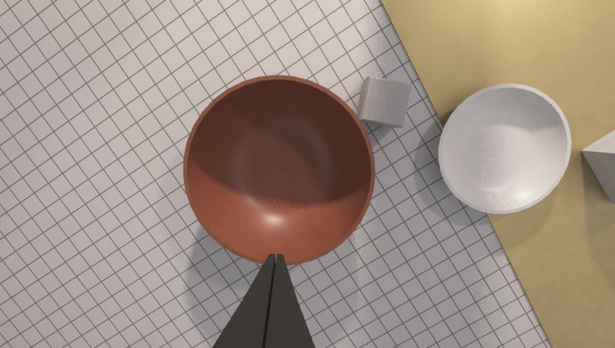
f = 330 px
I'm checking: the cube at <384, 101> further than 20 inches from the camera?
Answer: No
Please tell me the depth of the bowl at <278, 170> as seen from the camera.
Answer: 29.0 centimeters
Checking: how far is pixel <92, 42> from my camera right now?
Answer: 28.2 centimeters
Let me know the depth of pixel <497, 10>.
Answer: 26.9 centimeters
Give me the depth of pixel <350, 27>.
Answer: 27.5 centimeters
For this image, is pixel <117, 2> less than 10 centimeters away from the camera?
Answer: No
